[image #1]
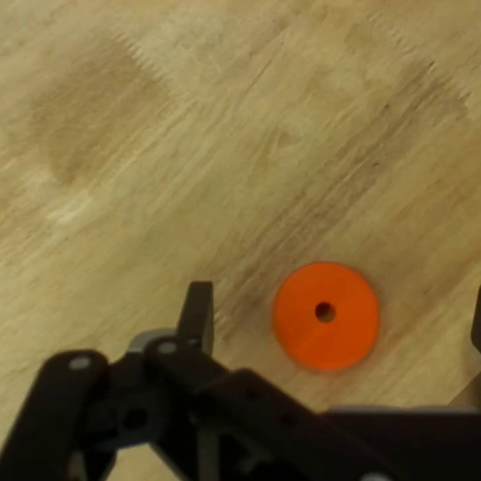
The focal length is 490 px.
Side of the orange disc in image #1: right.
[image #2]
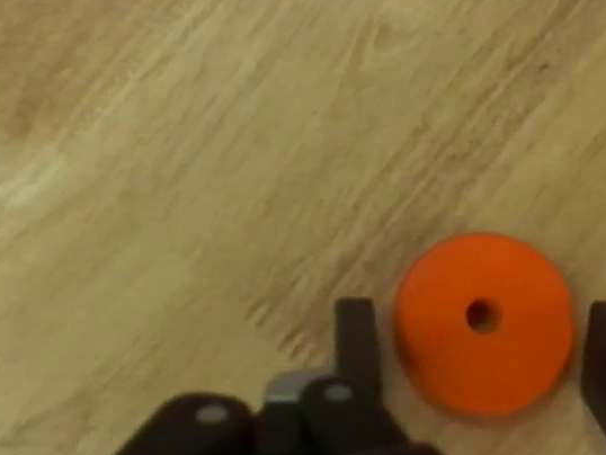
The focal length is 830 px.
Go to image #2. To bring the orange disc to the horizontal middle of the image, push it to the left.
